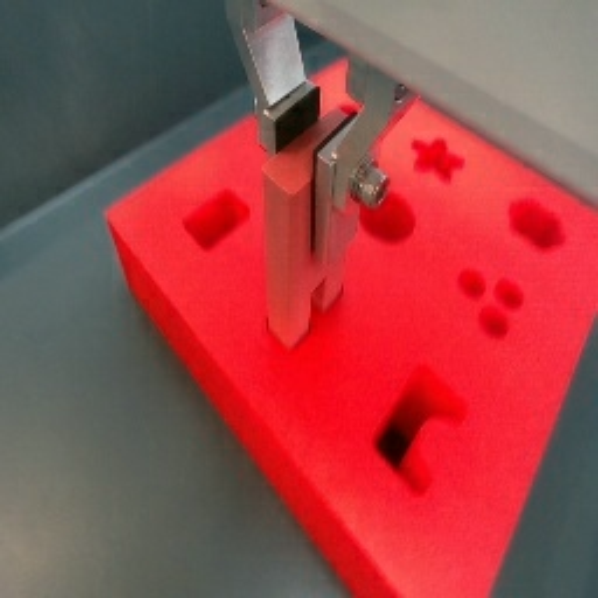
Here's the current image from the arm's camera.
camera distance difference the block near <515, 400> vs the peg near <300, 246> ... 2.5 cm
spatial distance the block near <515, 400> to pixel <561, 50> ... 13.9 cm
measured depth of pixel <480, 393> ... 16.5 cm
